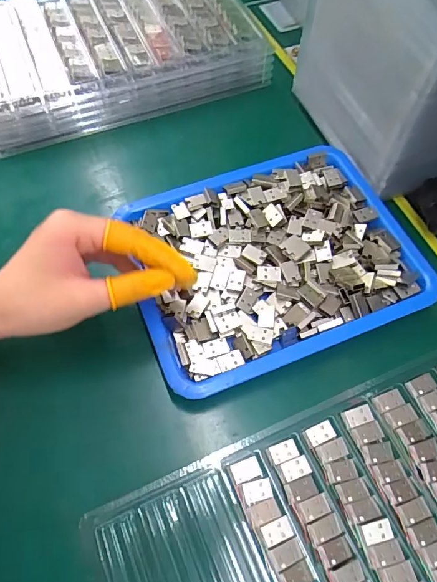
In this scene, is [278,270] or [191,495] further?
[278,270]

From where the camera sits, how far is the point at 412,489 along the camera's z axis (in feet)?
0.858

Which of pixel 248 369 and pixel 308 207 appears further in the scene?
pixel 308 207

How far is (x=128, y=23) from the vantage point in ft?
1.415

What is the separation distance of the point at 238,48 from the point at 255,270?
0.814ft

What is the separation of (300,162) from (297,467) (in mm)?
252

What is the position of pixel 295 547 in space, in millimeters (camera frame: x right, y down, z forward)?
(47, 155, 245)

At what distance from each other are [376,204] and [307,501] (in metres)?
0.237

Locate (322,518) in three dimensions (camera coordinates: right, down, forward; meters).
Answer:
(0.064, 0.140, 0.251)

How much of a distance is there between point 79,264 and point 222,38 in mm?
307

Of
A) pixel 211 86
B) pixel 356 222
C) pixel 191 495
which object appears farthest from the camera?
pixel 211 86

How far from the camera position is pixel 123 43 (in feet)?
1.375

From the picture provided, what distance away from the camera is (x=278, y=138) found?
0.493 metres

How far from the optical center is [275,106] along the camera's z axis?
0.465 m

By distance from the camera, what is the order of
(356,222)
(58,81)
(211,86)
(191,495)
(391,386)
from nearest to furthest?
(191,495) < (391,386) < (356,222) < (58,81) < (211,86)

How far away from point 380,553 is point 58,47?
0.510 metres

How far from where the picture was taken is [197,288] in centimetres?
31.7

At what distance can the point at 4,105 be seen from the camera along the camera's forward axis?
381mm

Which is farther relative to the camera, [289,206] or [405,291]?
[289,206]

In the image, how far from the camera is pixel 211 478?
0.867 feet

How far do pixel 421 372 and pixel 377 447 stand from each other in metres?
0.068

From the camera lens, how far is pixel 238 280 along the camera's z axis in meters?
0.315

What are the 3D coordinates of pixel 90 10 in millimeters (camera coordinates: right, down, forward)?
(-135, -297, 444)
